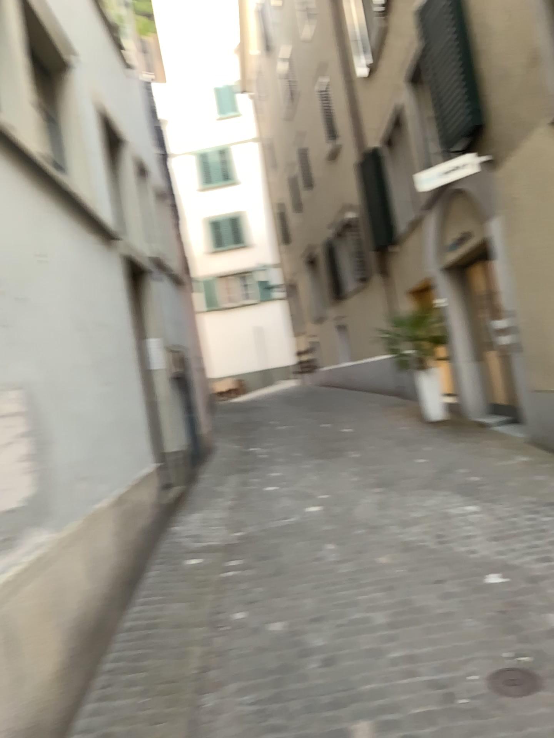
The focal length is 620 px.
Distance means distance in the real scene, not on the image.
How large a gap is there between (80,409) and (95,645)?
1196 millimetres

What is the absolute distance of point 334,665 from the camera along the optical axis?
8.70 ft

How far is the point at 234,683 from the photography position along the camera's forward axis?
2648mm

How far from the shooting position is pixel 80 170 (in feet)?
16.0

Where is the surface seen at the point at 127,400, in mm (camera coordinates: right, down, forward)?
(-1125, 252, 4625)

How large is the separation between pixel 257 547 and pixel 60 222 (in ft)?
8.04

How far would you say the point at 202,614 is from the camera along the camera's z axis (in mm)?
3350

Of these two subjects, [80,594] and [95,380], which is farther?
[95,380]

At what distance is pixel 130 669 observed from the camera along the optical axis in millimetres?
2848

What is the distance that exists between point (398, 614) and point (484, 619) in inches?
15.9

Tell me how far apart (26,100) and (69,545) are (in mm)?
2611

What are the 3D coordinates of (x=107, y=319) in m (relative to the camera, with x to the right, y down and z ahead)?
(-1.21, -0.33, 4.38)

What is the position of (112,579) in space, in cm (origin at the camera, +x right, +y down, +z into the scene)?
(-90, 116, 338)

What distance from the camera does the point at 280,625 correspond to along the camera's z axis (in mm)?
3094

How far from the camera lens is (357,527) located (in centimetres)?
433

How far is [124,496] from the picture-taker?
13.3 feet

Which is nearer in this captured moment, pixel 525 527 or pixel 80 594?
pixel 80 594

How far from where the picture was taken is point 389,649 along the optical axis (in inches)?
107

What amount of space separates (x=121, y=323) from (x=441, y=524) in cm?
284

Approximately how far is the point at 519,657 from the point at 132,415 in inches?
126
